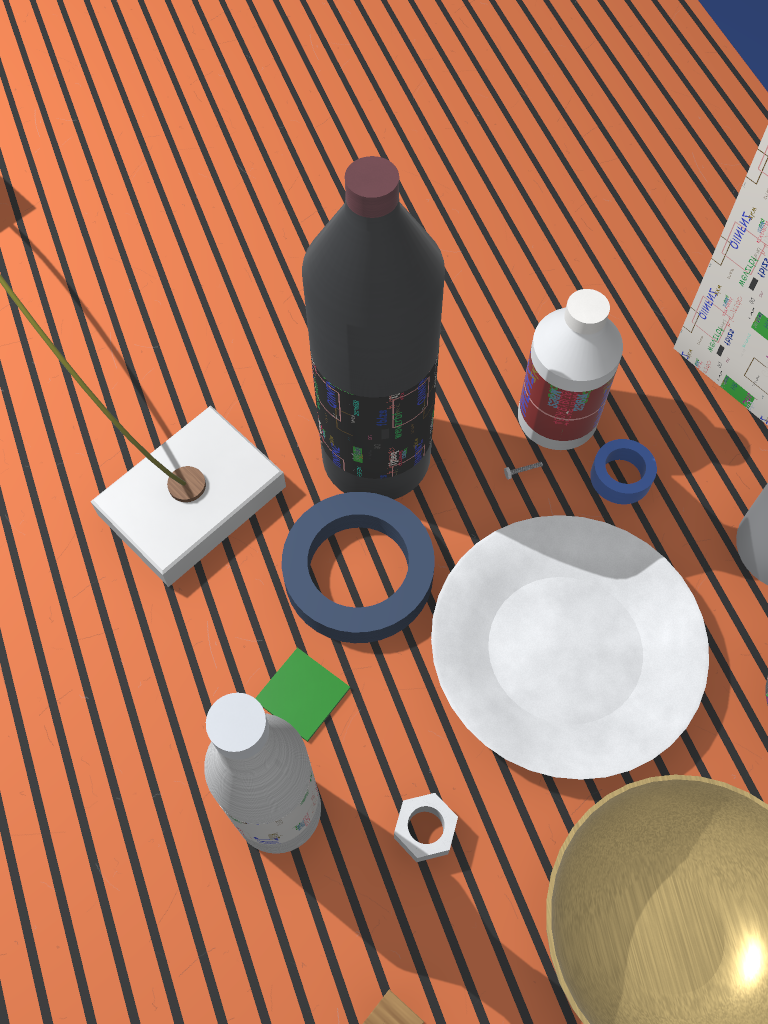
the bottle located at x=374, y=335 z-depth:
639 millimetres
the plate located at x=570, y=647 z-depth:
784 millimetres
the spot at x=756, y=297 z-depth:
788 millimetres
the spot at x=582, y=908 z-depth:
694 millimetres
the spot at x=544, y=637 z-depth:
787 millimetres
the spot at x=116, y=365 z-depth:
899 millimetres
